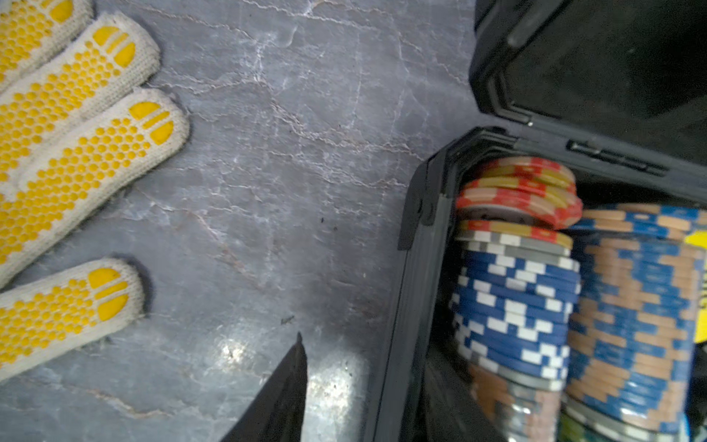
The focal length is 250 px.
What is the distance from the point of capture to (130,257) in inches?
4.65

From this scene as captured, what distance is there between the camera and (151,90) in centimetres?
11.6

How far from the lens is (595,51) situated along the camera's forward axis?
0.069m

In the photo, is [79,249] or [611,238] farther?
[79,249]

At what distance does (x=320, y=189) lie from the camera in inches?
5.12

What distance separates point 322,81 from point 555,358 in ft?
0.486

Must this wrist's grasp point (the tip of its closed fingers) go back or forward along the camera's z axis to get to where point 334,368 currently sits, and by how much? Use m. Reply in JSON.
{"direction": "forward", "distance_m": 0.032}

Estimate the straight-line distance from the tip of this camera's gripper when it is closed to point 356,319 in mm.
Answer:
34

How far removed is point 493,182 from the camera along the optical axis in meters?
0.086

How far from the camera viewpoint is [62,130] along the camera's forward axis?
0.360 ft

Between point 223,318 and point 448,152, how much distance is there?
4.90 inches

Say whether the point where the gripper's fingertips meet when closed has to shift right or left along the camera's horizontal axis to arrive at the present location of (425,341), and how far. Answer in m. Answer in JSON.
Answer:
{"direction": "right", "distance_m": 0.024}

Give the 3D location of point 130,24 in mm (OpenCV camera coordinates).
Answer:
(-105, -85, 115)

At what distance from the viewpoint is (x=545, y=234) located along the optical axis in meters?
0.080

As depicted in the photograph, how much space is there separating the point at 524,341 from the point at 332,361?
8.7cm

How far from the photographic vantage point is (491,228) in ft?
0.282

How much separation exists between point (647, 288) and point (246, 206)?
165mm

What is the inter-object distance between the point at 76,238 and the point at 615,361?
9.05 inches

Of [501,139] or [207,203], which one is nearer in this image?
[501,139]

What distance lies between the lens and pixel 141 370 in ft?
0.382

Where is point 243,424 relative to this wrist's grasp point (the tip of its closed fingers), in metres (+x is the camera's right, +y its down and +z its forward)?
(-0.027, -0.004, -0.036)

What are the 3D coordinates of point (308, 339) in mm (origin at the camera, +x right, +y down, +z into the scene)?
(-24, 58, 126)

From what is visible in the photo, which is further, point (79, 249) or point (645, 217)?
point (79, 249)

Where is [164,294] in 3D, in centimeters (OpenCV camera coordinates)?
(-9.2, 3.4, 11.9)

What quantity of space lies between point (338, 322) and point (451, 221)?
0.248ft
